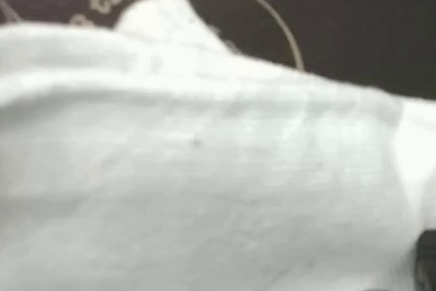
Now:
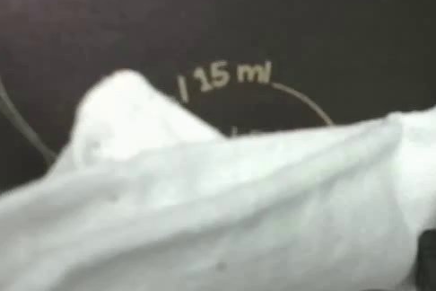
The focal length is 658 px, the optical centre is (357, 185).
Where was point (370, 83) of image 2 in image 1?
[334, 3]
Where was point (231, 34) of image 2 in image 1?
out of view
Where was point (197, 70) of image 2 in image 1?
out of view
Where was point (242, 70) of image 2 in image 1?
out of view
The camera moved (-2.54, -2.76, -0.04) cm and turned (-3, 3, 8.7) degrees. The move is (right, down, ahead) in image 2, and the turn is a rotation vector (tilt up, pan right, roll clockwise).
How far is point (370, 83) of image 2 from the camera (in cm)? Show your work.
Same point in image 1: (334, 3)
Lens distortion: small
With the camera's turn undone = (334, 3) rotated by (3, -3, -8.7) degrees = (268, -27)
Parallax in y = -27 - 83 = -110 px
Pixels from centre = -27 - 185 = -212 px
Depth = (focal length * move down - pixels from centre * move ahead) / parallax = (658 * (-2.76) - (-212) * (-0.04)) / (-110) = (-1816.08 - 8.48) / (-110) = -1824.56 / (-110) = 16.6 cm
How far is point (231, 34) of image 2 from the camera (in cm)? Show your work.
Same point in image 1: out of view, so can't triangulate
Estimated depth: about 15.3 cm
